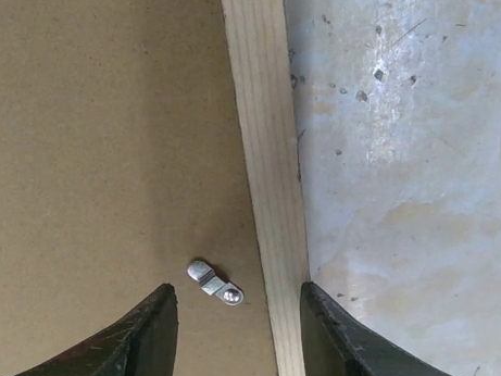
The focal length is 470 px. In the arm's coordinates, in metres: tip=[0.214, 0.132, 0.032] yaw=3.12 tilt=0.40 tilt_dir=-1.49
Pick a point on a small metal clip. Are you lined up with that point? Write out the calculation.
Small metal clip: pixel (201, 272)
Where the gripper would land: (241, 263)
Gap right in the image ~ -0.014 m
Gap up in the image ~ -0.001 m
Image right, in the arm's axes = (cos(yaw), sin(yaw)) = (cos(3.12), sin(3.12)) = (-1.000, 0.022)
Image up, in the arm's axes = (-sin(yaw), cos(yaw)) = (-0.022, -1.000)
Move = gap right * image right + gap up * image up = -0.014 * (-1.000, 0.022) + (-0.001) * (-0.022, -1.000) = (0.014, 0.001) m
New position = tip + move = (0.214, 0.132) + (0.014, 0.001) = (0.228, 0.133) m
Distance to move = sqrt(0.014**2 + 0.001**2) = 0.014 m
Lined up (within 0.02 m)? 0.014 < 0.02, so yes
